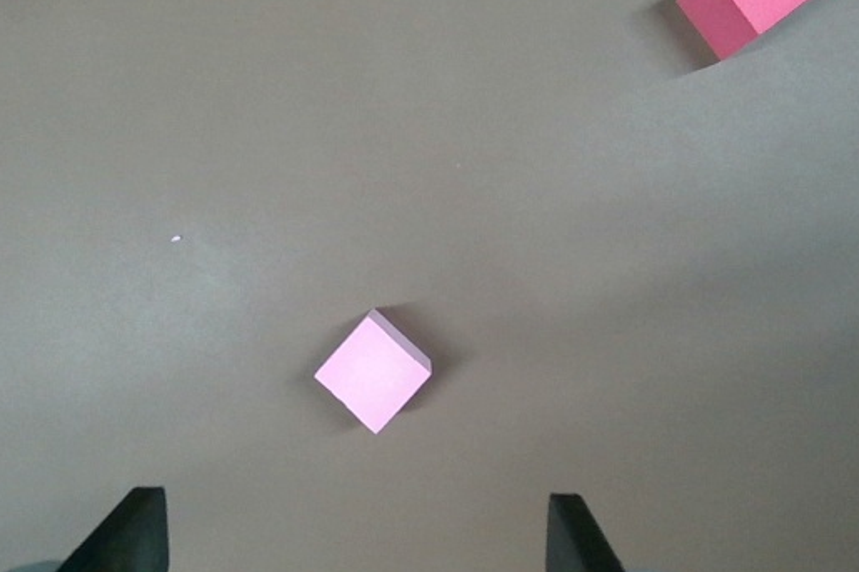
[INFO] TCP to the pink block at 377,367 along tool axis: 0.298 m.
